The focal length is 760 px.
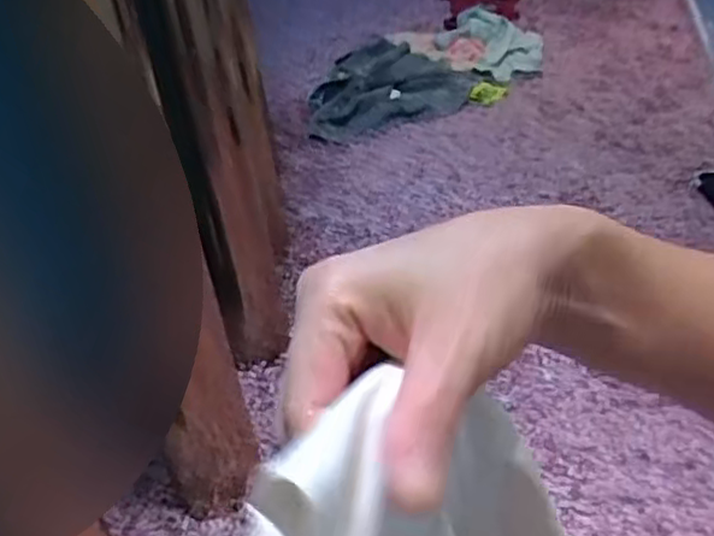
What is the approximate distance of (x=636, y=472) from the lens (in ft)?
2.631

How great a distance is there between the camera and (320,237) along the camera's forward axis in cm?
120.1

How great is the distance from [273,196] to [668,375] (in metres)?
0.954

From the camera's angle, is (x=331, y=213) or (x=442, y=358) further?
(x=331, y=213)

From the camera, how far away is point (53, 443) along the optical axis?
22.20 inches

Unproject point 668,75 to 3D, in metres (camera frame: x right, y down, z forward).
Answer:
(0.590, -0.365, 1.472)

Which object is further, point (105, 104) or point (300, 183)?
point (300, 183)

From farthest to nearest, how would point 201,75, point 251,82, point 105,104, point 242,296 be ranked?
point 251,82 > point 242,296 > point 201,75 > point 105,104

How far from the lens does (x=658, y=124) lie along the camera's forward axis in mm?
1347

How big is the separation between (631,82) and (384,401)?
55.03 inches

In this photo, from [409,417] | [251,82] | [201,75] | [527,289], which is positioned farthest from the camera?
[251,82]

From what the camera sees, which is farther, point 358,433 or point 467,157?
point 467,157

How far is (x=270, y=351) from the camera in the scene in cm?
98.1

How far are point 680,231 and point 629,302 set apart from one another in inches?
36.01

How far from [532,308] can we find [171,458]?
652mm

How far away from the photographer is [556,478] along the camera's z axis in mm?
814

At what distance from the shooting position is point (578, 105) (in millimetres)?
1426

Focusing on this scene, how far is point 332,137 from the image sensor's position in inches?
57.83

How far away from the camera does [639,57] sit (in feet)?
5.017

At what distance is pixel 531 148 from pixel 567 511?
731 millimetres

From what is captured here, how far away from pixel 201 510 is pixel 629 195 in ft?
2.682

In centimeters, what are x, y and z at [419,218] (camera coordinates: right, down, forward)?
(10.1, -8.0, 124.6)

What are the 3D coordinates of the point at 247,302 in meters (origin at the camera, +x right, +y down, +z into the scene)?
(-0.143, 0.046, 0.996)
